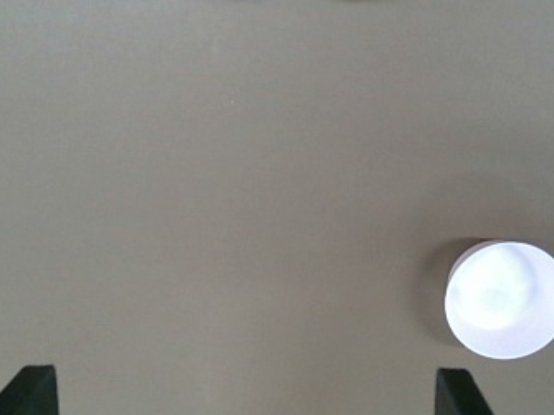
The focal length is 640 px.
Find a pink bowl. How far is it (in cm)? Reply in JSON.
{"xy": [508, 298], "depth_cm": 63.6}
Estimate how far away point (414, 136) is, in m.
0.625
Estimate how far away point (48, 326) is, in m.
0.675
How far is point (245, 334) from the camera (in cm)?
66.7
